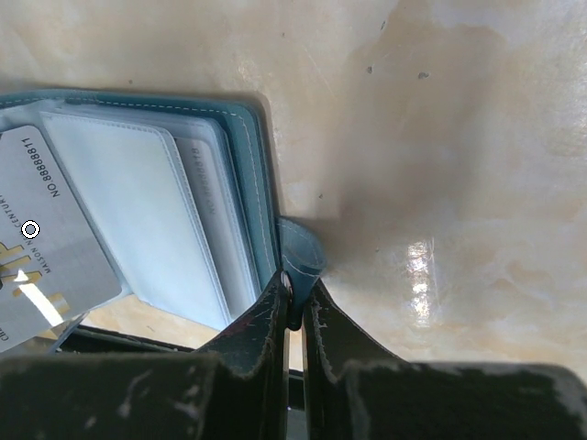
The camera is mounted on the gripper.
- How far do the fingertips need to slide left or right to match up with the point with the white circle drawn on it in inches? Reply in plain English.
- To be in line with the point with the white circle drawn on it, the fingertips should slide 4.1 in to the left.
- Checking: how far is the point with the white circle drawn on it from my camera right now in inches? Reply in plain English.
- Relative to the camera, the point with the white circle drawn on it sits at a depth of 6.0 in.
